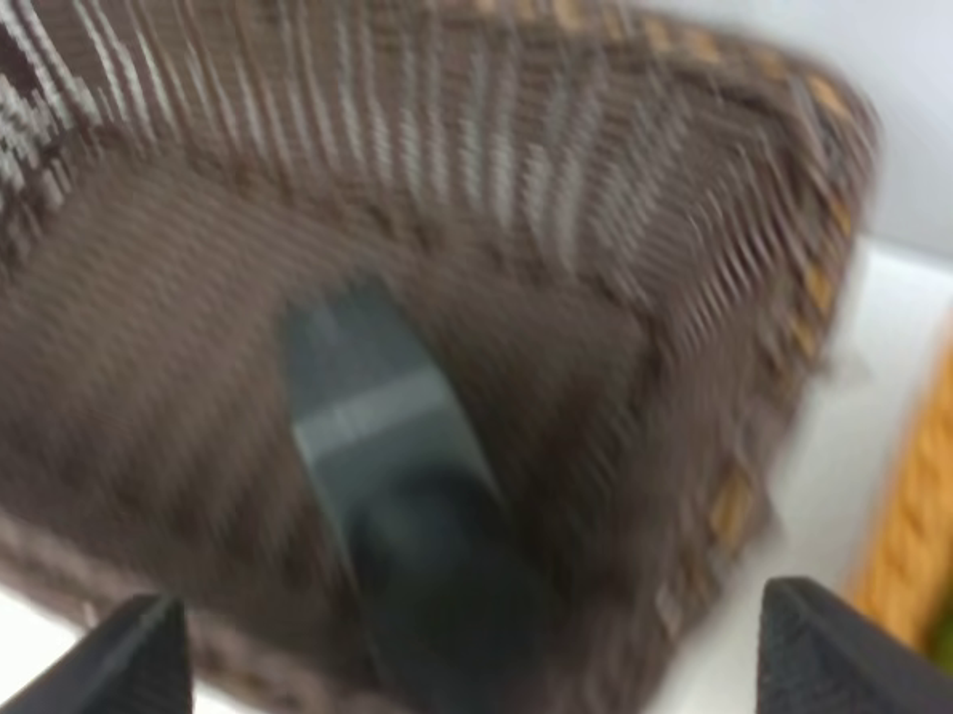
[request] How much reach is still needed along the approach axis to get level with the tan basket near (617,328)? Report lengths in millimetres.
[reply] Roughly 214 mm
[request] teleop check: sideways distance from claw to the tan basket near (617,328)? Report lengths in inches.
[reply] Right: 2.3 in
